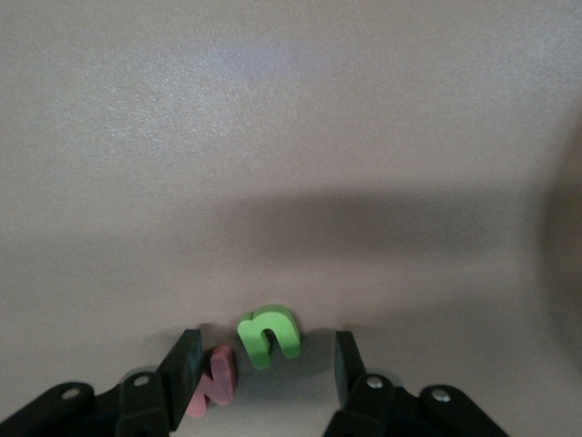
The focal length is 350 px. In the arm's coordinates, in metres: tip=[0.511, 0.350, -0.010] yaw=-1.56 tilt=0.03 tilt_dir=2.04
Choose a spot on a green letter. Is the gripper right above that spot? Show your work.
Green letter: at (270, 319)
Spot straight below the gripper: (270, 348)
Error right in the picture ≈ 0.001 m
Error up in the picture ≈ 0.018 m
Picture right, in the arm's axes = (cos(yaw), sin(yaw)) = (cos(-1.56), sin(-1.56)) = (0.011, -1.000)
Picture up, in the arm's axes = (-sin(yaw), cos(yaw)) = (1.000, 0.011)
Move = error right * picture right + error up * picture up = 0.001 * (0.011, -1.000) + 0.018 * (1.000, 0.011) = (0.018, -0.001) m
Goal = tip + move = (0.511, 0.350) + (0.018, -0.001) = (0.529, 0.349) m
Distance to move = sqrt(0.018^2 + (-0.001)^2) = 0.018 m
Lined up (within 0.02 m)? 0.018 < 0.02, so yes
